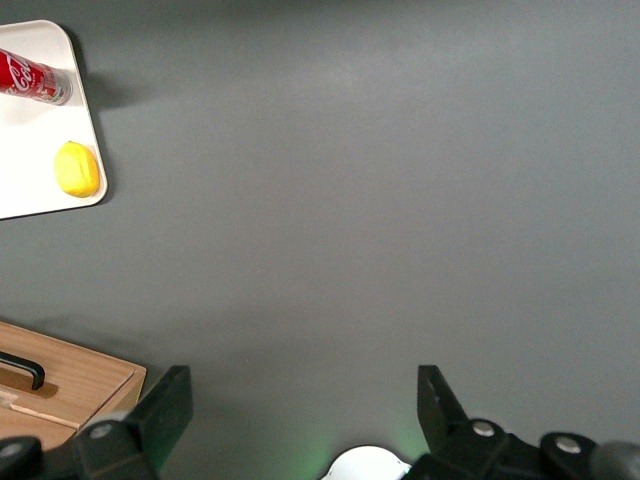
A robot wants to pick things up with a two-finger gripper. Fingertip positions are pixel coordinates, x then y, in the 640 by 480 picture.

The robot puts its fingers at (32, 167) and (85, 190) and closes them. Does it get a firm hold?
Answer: No

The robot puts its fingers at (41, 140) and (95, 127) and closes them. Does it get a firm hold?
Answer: No

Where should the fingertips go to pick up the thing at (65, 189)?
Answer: [[53, 173], [105, 160]]

